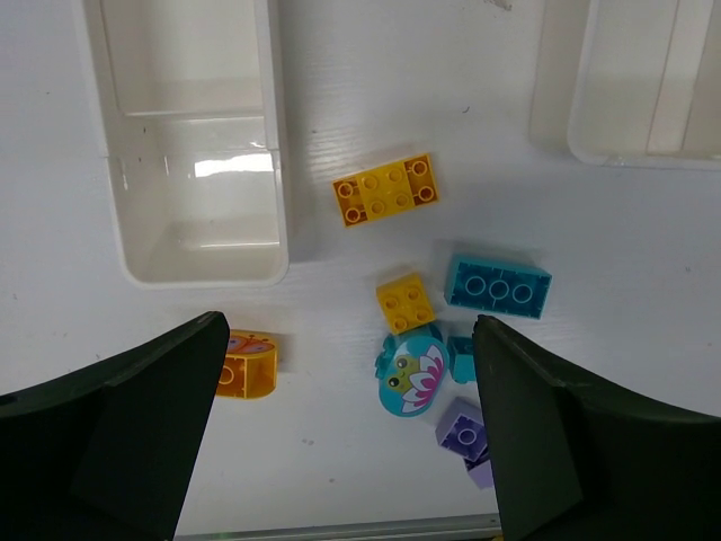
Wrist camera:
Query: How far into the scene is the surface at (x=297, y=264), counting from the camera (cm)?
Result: 31.0 centimeters
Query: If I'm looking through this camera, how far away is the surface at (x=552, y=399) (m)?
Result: 0.080 meters
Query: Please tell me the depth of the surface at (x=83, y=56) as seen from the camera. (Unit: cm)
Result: 22.1 centimeters
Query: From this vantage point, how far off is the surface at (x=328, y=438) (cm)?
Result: 34.7 centimeters
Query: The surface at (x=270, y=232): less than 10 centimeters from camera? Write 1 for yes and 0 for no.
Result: 0
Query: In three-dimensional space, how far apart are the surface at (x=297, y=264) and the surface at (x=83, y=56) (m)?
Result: 0.166 meters
